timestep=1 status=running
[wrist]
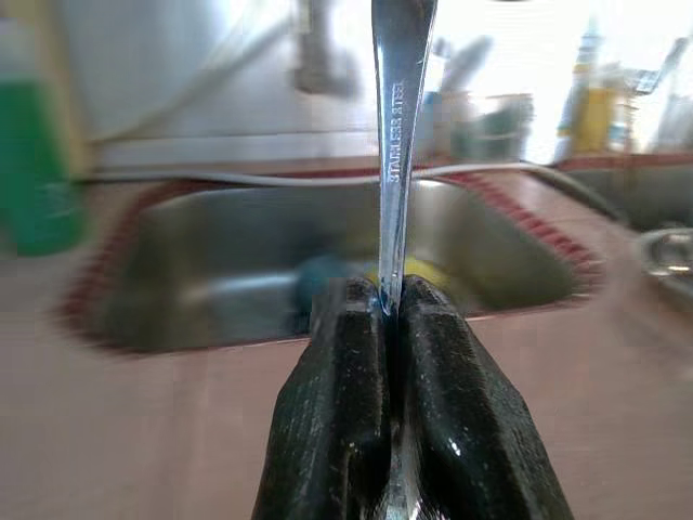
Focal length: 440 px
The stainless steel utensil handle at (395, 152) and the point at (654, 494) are 185 mm apart.
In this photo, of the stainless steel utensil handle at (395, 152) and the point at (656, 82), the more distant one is the point at (656, 82).
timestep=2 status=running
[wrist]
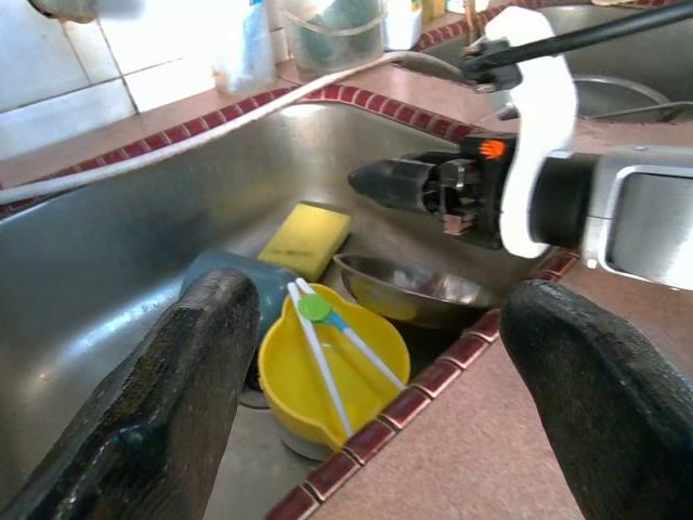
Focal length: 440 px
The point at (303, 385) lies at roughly 295 mm from the camera.
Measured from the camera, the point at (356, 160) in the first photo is 614 mm away.
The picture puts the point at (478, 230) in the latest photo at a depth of 226 mm.
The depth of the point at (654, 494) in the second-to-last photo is 176 mm.
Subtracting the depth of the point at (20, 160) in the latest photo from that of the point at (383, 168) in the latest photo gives -123 mm.
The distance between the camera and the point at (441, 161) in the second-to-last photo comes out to 586 mm.
